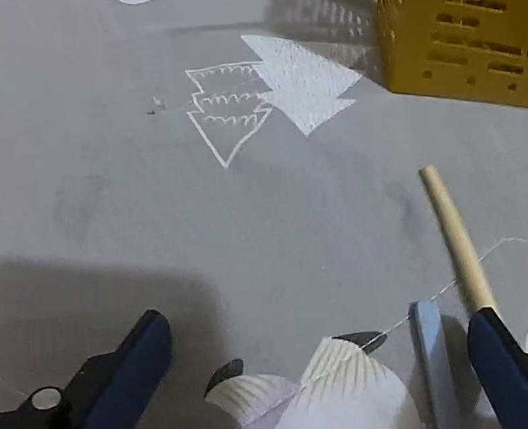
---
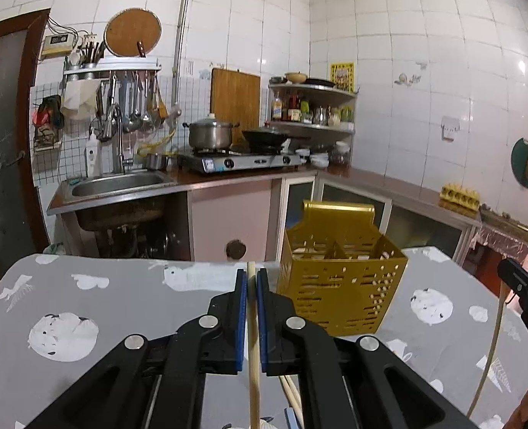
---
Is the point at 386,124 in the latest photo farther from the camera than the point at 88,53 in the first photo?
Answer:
Yep
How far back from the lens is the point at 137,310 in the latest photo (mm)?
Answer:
Around 291 mm
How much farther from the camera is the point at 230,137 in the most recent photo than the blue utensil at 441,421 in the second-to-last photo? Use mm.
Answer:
1181 mm
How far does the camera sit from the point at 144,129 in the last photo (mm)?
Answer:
Around 1237 mm
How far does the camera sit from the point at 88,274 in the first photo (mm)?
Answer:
Around 133 mm
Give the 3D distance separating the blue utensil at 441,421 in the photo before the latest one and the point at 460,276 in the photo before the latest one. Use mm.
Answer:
Around 49 mm
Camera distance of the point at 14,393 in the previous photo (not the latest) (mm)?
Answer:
Around 109 mm
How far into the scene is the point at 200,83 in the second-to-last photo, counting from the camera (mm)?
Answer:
Around 184 mm
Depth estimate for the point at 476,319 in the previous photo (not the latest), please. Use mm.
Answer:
Around 100 mm
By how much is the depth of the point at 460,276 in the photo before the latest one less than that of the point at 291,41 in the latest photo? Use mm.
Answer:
1654 mm
